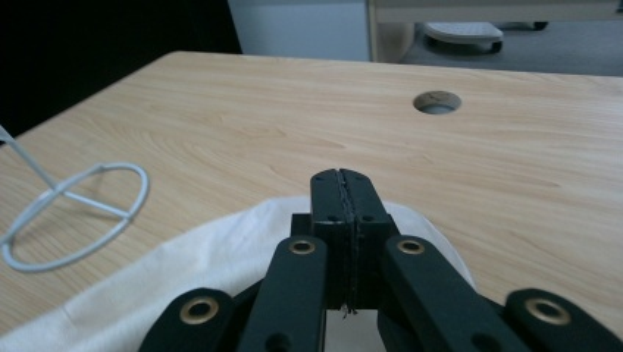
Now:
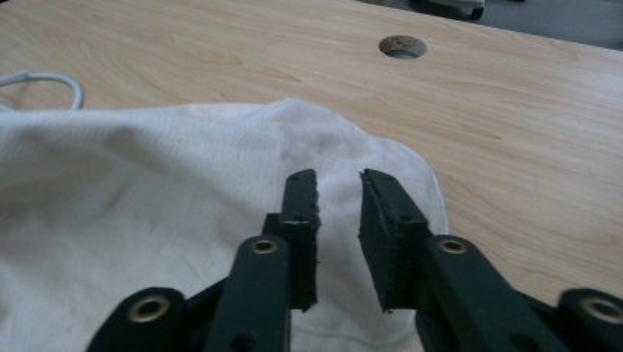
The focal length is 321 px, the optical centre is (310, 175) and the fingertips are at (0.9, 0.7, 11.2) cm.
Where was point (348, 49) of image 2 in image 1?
[384, 110]
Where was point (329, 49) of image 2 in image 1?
[366, 112]
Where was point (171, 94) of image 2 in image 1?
[224, 172]
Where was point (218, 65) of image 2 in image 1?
[264, 139]
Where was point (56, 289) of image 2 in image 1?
out of view
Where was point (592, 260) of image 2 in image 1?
out of view
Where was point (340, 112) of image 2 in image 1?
[386, 174]
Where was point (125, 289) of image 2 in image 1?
out of view
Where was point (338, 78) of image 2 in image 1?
[379, 140]
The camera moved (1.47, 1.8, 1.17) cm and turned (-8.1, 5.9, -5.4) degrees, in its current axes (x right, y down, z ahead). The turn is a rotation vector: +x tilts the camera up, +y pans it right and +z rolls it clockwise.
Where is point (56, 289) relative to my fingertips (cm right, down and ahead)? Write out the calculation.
In image 1: out of view, so can't triangulate
Depth by eye: about 16.3 cm
Right of the camera: about -13.1 cm
Down from the camera: about 5.9 cm
From the fingertips = (right, down, depth) - fingertips = (-13.1, 5.9, 16.3) - (0.9, 0.7, 11.2) = (-14.0, 5.2, 5.1) cm
Between the fingers? no
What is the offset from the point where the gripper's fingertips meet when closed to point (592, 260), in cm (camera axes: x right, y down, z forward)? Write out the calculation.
In image 1: out of view, so can't triangulate
Depth by eye: about 18.0 cm
Right of the camera: about 16.0 cm
Down from the camera: about 4.8 cm
From the fingertips = (right, down, depth) - fingertips = (16.0, 4.8, 18.0) - (0.9, 0.7, 11.2) = (15.1, 4.1, 6.8) cm
Between the fingers? no
